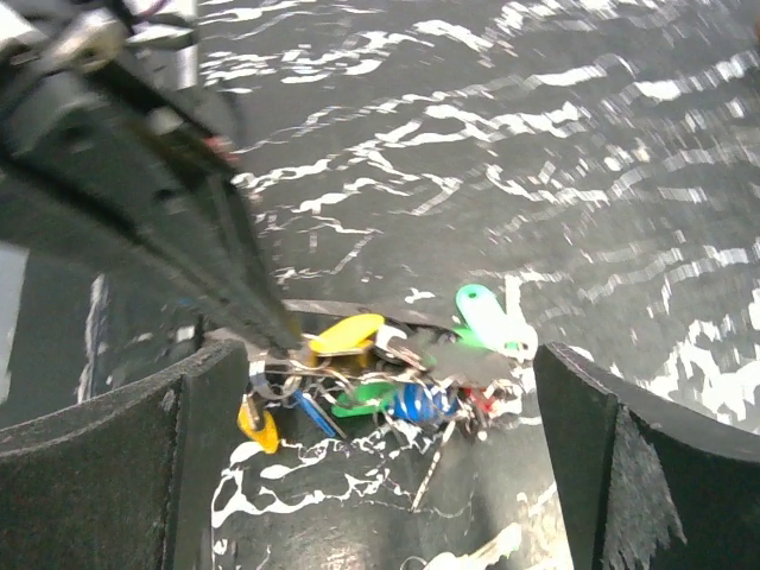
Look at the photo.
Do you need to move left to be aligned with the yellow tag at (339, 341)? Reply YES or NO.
YES
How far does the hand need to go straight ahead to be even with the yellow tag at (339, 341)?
Approx. 47 millimetres.
